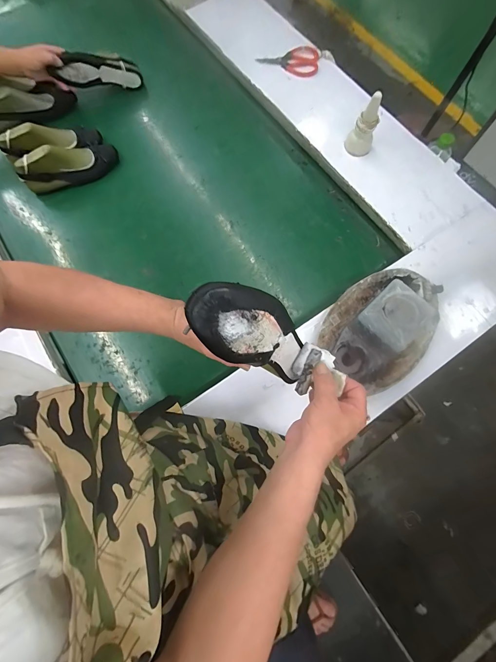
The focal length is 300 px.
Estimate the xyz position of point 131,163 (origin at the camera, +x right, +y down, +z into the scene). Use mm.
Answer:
(-335, -481, 851)

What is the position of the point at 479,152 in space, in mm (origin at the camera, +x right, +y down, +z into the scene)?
(1111, -854, 1420)

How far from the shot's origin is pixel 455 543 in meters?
1.18

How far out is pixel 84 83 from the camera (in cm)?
85.8

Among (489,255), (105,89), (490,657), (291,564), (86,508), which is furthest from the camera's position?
(490,657)

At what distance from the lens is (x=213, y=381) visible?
64.7 centimetres

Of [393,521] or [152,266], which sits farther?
[393,521]

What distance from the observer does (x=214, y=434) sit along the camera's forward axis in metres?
0.51

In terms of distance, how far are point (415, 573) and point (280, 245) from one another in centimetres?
135.0

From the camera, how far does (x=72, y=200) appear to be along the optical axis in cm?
81.8

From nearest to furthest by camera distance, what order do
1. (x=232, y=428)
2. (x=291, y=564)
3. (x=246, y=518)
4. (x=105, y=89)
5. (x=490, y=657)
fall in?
1. (x=291, y=564)
2. (x=246, y=518)
3. (x=232, y=428)
4. (x=105, y=89)
5. (x=490, y=657)

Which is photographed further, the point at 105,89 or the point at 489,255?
the point at 105,89

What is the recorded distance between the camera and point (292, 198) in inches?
32.75

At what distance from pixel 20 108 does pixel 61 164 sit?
243mm

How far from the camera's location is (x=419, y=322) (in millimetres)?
544

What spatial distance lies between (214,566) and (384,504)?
4.101 feet

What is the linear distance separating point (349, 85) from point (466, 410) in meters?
1.39

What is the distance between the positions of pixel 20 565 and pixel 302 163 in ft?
3.18

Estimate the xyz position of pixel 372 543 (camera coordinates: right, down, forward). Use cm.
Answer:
(52.1, 88.9, 123.8)

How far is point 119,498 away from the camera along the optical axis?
0.27 meters

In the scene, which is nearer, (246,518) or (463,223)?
(246,518)

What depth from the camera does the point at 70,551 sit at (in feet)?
0.58

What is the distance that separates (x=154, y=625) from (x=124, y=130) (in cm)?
110.7
